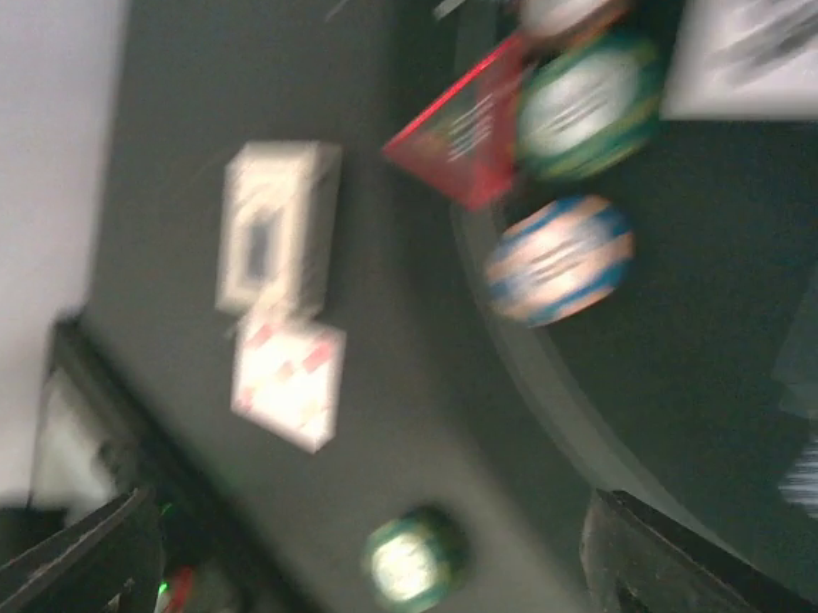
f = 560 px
Input: If the robot visits the playing card at (x=288, y=364) first and then the red triangle marker at (x=455, y=147), which way does it travel between them, right or left?
Output: right
Input: To carry the playing card at (x=288, y=364) over to the red triangle marker at (x=455, y=147), should the arm head toward the right side of the frame?
Output: yes
Input: Does the red triangle marker at (x=455, y=147) fail to be nearer the lens than the playing card at (x=288, y=364)?
Output: no
Input: Ranking the objects by how close they appear to the image's bottom edge, closest first, does the playing card at (x=288, y=364) rank above the red triangle marker at (x=455, y=147)?
Output: yes
